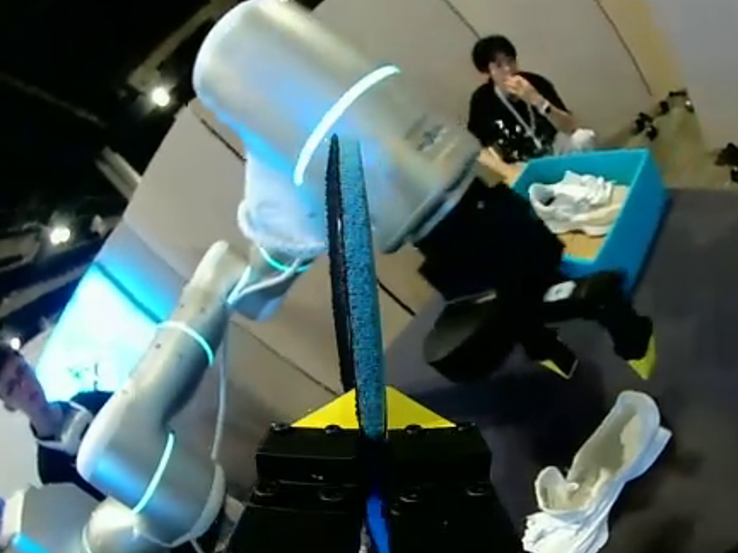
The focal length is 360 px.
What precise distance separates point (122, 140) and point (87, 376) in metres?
4.002

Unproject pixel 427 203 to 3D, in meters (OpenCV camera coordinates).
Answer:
(0.031, -0.038, 0.186)

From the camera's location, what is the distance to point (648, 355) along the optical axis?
186 mm

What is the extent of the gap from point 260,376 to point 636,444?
2.107 m

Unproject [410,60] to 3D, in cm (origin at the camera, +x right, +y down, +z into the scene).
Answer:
(22.9, -119.4, 172.8)

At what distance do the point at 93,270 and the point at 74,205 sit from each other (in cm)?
394.5

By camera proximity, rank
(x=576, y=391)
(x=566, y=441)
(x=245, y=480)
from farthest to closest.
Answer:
(x=245, y=480) > (x=576, y=391) > (x=566, y=441)

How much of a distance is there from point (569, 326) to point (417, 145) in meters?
0.587

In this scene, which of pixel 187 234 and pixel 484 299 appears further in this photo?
pixel 187 234

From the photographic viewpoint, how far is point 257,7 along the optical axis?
0.564ft

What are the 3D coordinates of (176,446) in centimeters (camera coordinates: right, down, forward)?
(-23.1, 20.7, 35.4)

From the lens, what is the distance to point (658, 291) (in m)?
0.486

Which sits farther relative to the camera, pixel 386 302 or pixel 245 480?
pixel 245 480

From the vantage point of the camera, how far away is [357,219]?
0.318 feet

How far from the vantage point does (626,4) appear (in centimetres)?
128.0

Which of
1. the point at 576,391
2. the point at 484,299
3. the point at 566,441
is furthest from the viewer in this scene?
the point at 576,391

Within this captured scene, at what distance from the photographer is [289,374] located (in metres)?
2.196

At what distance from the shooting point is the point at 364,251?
0.314 ft

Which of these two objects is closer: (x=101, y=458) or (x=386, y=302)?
(x=101, y=458)

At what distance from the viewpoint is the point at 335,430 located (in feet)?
0.293

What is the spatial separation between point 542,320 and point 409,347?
80.9 centimetres

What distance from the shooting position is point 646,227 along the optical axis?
535mm

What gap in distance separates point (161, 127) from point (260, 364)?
399.9 cm
